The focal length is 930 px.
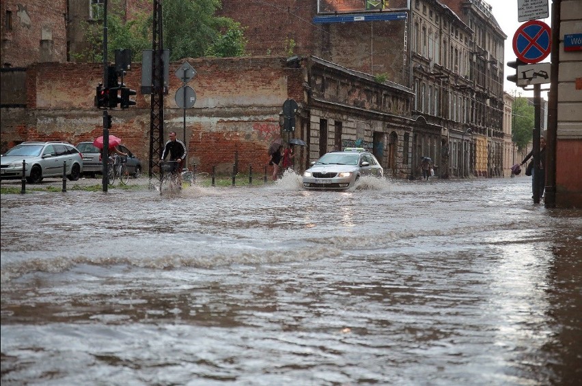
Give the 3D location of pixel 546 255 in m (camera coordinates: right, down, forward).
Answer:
(2.63, 0.64, 9.61)

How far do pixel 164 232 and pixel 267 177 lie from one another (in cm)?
2921

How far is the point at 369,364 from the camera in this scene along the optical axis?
432 cm

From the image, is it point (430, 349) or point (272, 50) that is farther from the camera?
point (272, 50)

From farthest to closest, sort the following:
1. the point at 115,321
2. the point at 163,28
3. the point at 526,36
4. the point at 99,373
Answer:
the point at 163,28
the point at 526,36
the point at 115,321
the point at 99,373

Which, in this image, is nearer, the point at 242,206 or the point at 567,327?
the point at 567,327

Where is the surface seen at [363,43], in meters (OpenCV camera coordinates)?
(4.30, -8.90, 55.66)

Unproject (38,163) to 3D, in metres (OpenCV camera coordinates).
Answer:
(-8.52, -1.00, 31.50)

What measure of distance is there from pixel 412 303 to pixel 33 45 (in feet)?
159

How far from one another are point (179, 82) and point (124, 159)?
9520 millimetres

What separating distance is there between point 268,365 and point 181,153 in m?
20.5

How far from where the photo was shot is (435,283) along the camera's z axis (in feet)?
24.1

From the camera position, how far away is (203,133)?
4275cm

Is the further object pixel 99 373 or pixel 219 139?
pixel 219 139

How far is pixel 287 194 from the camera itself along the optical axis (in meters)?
25.5

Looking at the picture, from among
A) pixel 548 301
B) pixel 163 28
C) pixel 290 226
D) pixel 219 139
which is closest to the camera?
pixel 548 301

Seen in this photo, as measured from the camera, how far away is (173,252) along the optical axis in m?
8.92

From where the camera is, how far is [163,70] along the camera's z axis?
90.2 feet

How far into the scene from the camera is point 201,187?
2844 centimetres

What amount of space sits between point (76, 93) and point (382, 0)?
20.0 meters

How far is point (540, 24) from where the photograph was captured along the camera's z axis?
17.9 metres

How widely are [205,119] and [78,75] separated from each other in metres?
6.61

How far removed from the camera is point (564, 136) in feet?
58.0
